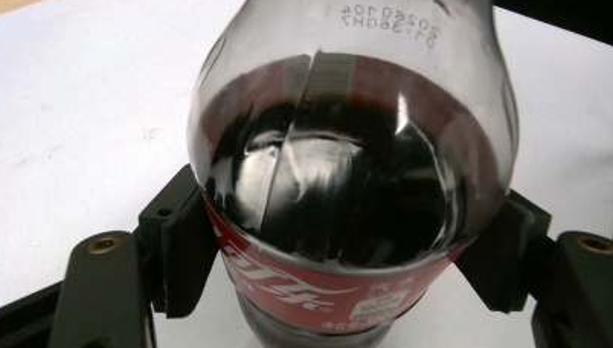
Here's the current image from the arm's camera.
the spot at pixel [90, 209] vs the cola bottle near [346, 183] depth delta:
12 cm
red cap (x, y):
not in view
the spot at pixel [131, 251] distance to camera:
7 cm
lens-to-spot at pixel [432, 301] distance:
17 cm
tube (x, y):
not in this picture
